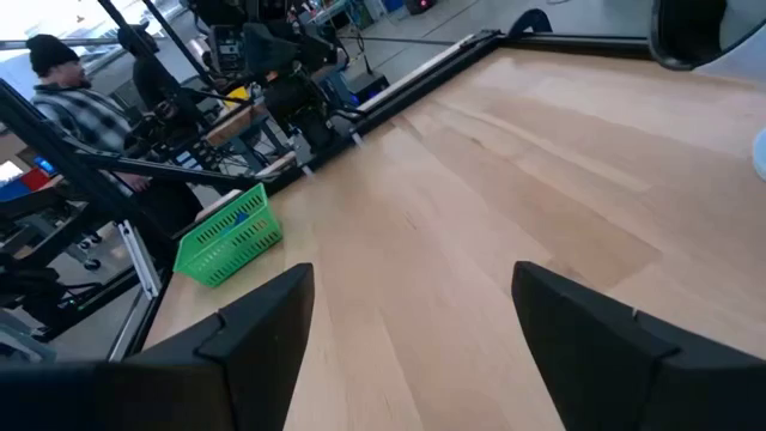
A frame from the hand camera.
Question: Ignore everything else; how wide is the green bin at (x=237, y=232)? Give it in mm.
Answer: 143

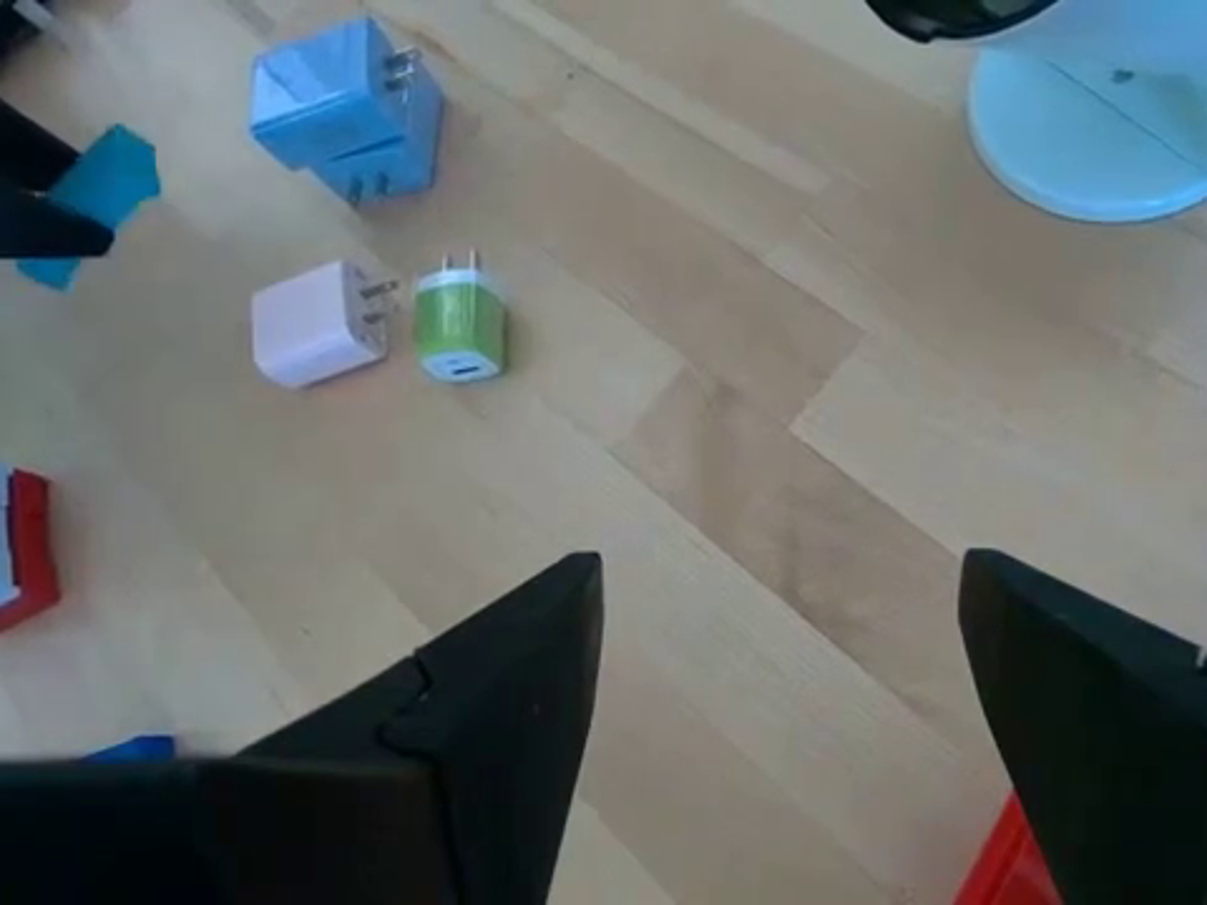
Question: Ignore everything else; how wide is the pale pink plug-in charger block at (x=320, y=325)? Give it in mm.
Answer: 54

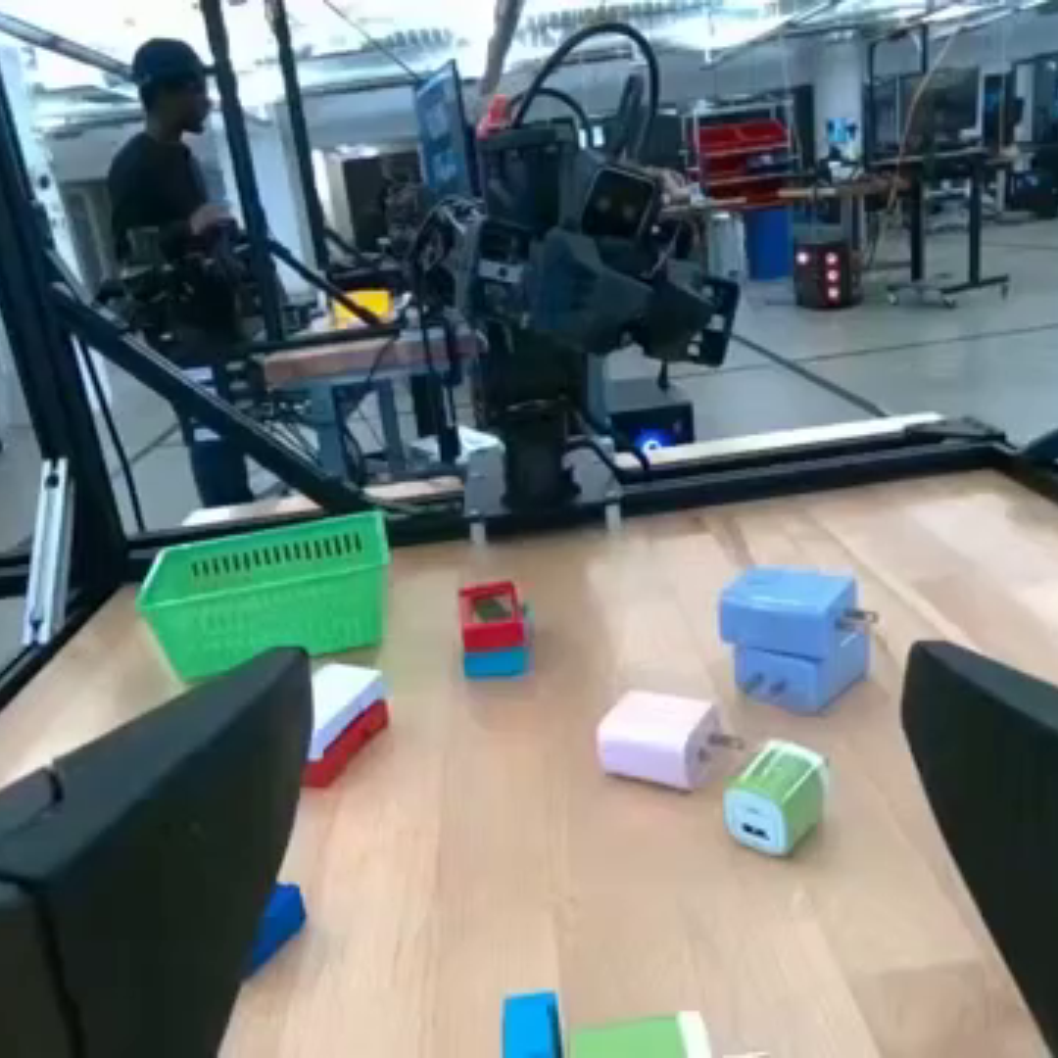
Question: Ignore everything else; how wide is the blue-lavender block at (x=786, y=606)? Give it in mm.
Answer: 41

